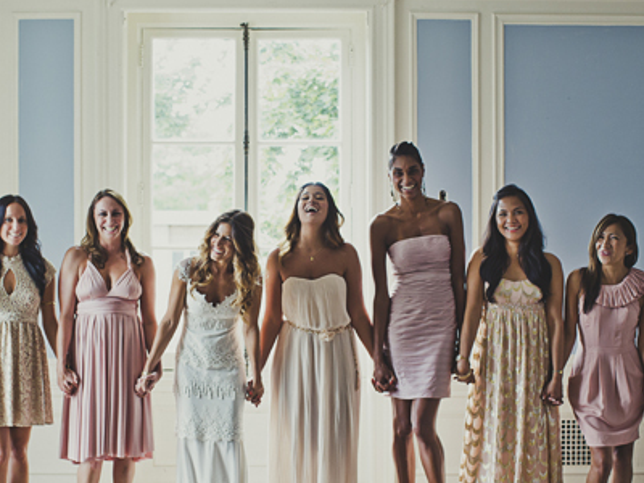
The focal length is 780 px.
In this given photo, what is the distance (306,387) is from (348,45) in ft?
6.62

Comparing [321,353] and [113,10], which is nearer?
[321,353]

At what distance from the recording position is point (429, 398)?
3.52 metres

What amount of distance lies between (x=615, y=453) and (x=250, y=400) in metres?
1.67

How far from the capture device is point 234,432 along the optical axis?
3349 mm

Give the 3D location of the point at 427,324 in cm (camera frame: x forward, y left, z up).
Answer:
(351, -47, -37)

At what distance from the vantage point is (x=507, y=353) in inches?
136

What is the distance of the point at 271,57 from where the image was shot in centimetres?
441

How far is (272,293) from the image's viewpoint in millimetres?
3498

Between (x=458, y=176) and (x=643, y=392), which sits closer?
(x=643, y=392)

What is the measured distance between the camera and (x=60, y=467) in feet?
13.4

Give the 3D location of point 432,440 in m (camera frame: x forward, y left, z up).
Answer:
(3.56, -0.50, -0.91)

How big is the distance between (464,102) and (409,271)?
121cm

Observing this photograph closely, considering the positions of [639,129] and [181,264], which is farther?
[639,129]

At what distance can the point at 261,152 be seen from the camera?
440 cm

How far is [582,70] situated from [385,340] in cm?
191

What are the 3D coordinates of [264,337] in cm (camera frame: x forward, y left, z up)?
(353, 26, -44)

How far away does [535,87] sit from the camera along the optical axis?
432 cm

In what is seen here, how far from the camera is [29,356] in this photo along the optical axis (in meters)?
3.33

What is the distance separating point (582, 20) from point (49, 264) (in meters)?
3.05

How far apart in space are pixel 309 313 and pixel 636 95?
226cm
